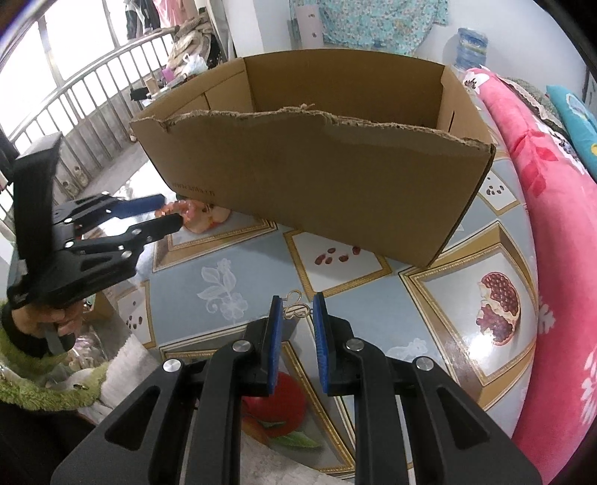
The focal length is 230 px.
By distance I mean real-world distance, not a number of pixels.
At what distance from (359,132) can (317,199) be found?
0.060m

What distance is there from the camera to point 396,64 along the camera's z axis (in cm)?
18.8

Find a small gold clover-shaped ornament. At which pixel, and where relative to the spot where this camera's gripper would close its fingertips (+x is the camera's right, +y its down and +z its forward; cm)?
(295, 304), offset (-0.2, 0.4, 2.8)

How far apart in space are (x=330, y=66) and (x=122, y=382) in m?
0.435

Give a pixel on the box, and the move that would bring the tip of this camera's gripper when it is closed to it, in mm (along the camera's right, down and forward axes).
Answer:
(317, 175), offset (11, -77, -1)

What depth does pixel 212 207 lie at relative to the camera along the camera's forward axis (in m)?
0.224

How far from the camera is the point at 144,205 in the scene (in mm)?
184

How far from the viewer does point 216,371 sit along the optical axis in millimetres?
62

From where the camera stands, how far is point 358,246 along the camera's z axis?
0.171 meters

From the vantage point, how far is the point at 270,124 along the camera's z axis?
0.108 metres

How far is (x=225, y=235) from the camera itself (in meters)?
0.201

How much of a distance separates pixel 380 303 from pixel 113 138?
2565 mm

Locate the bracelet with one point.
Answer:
(187, 211)

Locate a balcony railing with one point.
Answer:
(75, 97)

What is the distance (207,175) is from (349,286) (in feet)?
0.481

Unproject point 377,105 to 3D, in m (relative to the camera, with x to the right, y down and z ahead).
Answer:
(0.107, -0.186, 0.247)

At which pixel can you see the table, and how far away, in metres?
[243, 261], 0.183 metres

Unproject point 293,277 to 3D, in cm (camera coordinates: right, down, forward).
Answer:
(-0.2, 2.3, 16.9)

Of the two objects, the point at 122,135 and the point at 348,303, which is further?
the point at 122,135

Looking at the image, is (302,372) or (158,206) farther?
(158,206)

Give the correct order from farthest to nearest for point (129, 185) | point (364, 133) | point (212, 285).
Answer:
point (129, 185), point (212, 285), point (364, 133)

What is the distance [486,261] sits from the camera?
14.4 cm

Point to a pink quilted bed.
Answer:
(560, 224)
